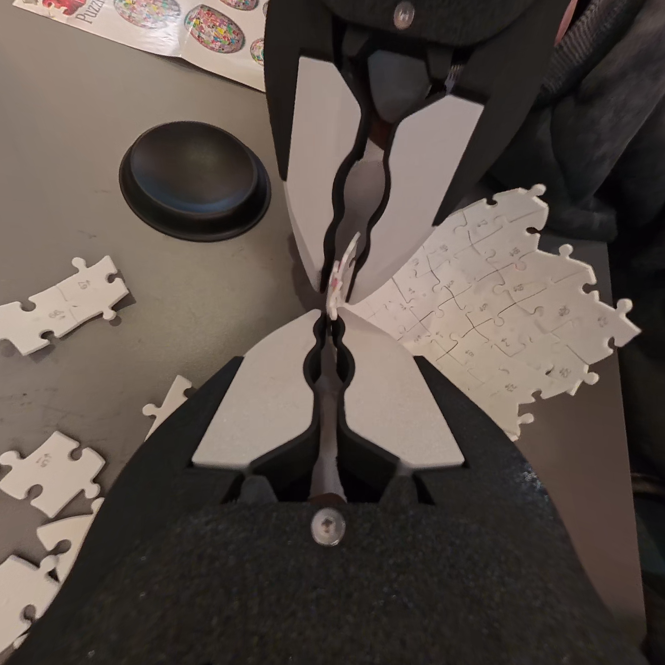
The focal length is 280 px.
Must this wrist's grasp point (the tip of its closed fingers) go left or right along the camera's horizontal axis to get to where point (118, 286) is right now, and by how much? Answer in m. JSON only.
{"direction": "left", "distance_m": 0.113}

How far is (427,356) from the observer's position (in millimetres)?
185

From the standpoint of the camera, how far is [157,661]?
36 millimetres

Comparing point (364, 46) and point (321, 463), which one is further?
point (321, 463)

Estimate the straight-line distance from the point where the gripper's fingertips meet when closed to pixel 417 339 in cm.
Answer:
7.4

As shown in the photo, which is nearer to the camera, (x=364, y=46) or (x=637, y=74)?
(x=364, y=46)

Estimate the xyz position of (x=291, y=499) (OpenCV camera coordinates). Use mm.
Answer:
(-22, 89, 148)

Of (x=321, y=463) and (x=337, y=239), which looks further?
(x=337, y=239)

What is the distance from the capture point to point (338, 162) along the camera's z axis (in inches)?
4.35

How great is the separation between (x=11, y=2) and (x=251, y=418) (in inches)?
13.06

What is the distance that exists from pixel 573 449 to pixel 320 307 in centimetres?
21.1

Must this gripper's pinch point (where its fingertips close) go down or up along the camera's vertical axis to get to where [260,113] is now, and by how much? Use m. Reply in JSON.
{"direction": "up", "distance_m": 0.160}

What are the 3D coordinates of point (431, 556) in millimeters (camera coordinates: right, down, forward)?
(16, 36, 45)

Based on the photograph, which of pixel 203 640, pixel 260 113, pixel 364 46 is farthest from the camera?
pixel 260 113

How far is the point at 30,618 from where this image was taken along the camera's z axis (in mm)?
113

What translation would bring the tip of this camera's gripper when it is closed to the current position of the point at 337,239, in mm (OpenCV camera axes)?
(5, -57, 58)

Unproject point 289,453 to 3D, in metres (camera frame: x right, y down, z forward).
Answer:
(-0.010, 0.029, 0.067)

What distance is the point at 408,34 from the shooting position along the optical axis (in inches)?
3.40

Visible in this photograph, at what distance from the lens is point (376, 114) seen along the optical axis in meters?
0.126

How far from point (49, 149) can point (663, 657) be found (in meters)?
0.470

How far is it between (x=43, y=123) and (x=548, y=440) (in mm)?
391

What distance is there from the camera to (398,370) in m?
0.089

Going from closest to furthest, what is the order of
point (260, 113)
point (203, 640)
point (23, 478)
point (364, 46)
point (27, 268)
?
point (203, 640), point (364, 46), point (23, 478), point (27, 268), point (260, 113)

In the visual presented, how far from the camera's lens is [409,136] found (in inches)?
4.00

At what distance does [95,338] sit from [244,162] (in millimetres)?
138

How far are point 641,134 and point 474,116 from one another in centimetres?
25.9

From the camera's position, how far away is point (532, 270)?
15.5 centimetres
